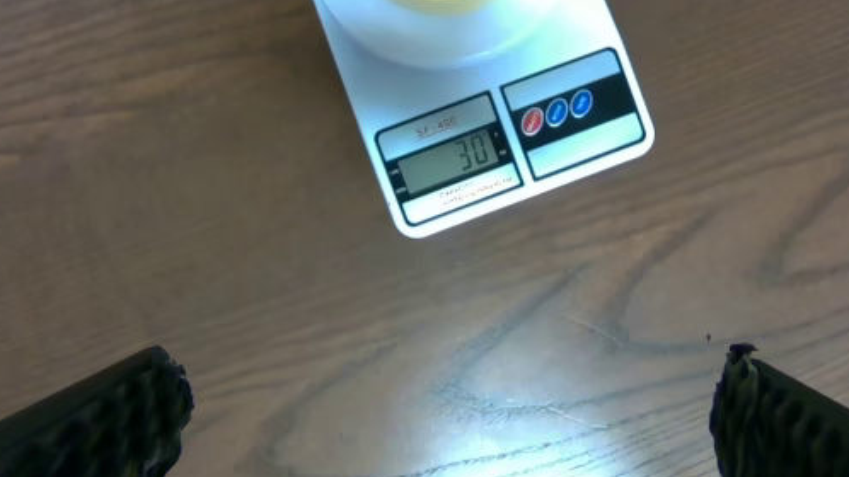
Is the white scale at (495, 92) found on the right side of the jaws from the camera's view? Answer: yes
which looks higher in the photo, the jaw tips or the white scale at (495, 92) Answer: the white scale at (495, 92)
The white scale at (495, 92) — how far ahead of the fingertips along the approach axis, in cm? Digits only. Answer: 22.6
